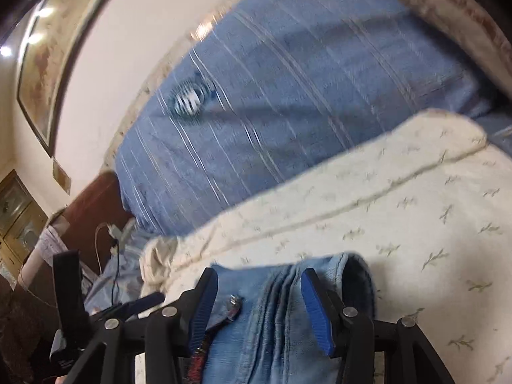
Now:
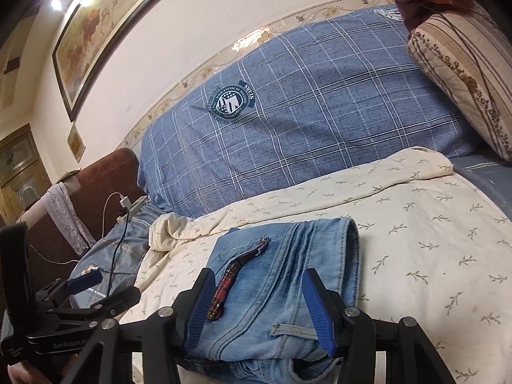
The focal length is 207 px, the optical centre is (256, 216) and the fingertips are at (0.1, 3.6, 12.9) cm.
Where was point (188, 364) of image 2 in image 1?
out of view
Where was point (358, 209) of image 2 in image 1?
[372, 218]
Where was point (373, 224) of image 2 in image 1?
[399, 247]
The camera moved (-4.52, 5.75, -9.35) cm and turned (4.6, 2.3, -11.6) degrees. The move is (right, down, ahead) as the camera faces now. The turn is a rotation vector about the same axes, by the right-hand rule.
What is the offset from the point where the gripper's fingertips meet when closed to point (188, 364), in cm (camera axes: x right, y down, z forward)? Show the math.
In image 1: out of view, so can't triangulate
Depth ≈ 20.5 cm
Right of the camera ≈ -8.9 cm
Down from the camera ≈ 19.2 cm
Offset = (right, down, depth) - fingertips = (-8.9, 19.2, 20.5) - (0.1, 3.6, 12.9) = (-9.0, 15.6, 7.6) cm
Would closing now pinch that exact spot? no
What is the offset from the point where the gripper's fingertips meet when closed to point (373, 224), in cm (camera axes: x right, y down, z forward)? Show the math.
In image 1: (399, 247)
Lens distortion: too large to triangulate
Depth ≈ 25.8 cm
Right of the camera ≈ 16.6 cm
Down from the camera ≈ 1.2 cm
Offset = (right, down, depth) - fingertips = (16.6, 1.2, 25.8) - (0.1, 3.6, 12.9) = (16.5, -2.4, 12.9) cm
Would closing now pinch that exact spot? no
